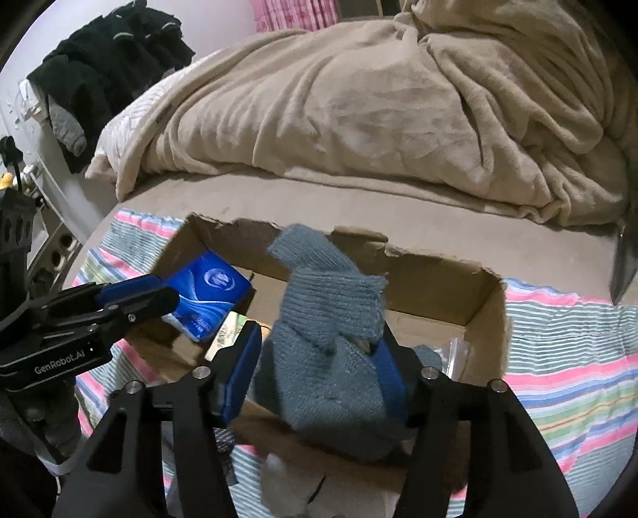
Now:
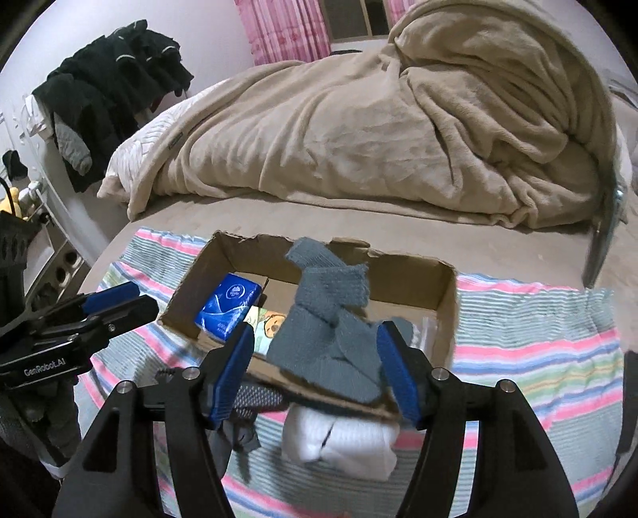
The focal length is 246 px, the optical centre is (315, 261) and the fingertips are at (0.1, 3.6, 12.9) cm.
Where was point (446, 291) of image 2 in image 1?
[484, 305]
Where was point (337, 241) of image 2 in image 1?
[341, 231]
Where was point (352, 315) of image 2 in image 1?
[355, 348]
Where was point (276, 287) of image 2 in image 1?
[265, 283]
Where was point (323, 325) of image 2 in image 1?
[316, 352]
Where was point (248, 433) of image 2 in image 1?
[226, 466]
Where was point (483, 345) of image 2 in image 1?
[516, 372]
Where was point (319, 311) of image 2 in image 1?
[310, 335]
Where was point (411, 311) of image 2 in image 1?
[435, 327]
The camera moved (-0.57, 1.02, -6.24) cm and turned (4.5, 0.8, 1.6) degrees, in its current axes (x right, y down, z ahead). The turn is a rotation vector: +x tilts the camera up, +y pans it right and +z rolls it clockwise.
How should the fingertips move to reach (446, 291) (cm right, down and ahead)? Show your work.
In image 1: (484, 305)
Lens distortion: too large to triangulate
Estimated depth ≈ 19.3 cm
Right of the camera ≈ 11.5 cm
Down from the camera ≈ 2.7 cm
From the fingertips = (right, down, depth) - fingertips = (11.5, 2.7, 19.3) - (0.1, 3.6, 12.9) = (11.4, -0.9, 6.4) cm
Would closing now pinch that exact spot? no
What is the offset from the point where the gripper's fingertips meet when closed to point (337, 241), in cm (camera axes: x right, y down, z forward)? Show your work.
In image 1: (341, 231)
Lens distortion: small
Without the rotation = (341, 231) rotated by (-4.5, -0.8, -1.6) degrees = (337, 250)
Disparity in y = 250 - 241 = 9 px, too small to triangulate
Estimated depth ≈ 21.3 cm
Right of the camera = (x - centre x) × depth / focal length = (337 - 315) × 21.3 / 246 = 1.9 cm
Down from the camera = (y - centre y) × depth / focal length = (241 - 261) × 21.3 / 246 = -1.7 cm
From the fingertips = (right, down, depth) - fingertips = (1.9, -1.7, 21.3) - (0.1, 3.6, 12.9) = (1.8, -5.3, 8.4) cm
Would closing now pinch that exact spot? no
